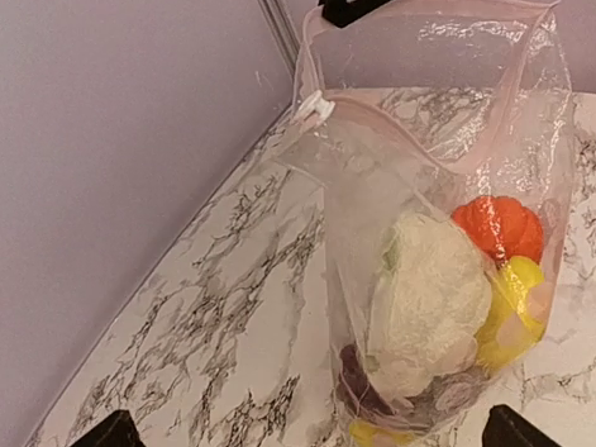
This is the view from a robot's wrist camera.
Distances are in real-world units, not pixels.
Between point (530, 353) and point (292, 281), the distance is 28.9cm.
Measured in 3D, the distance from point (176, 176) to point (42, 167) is 23.5cm.
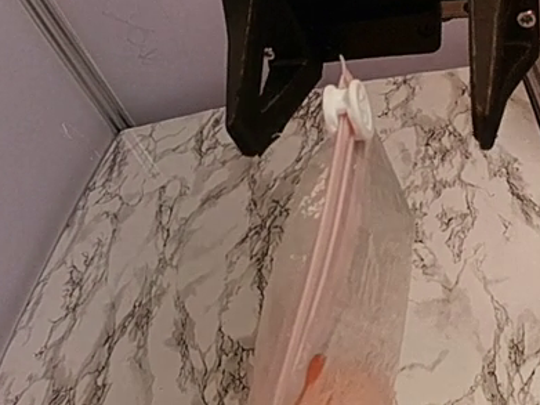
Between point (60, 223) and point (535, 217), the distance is 69.4cm.
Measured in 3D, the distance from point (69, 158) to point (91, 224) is 15.5cm.
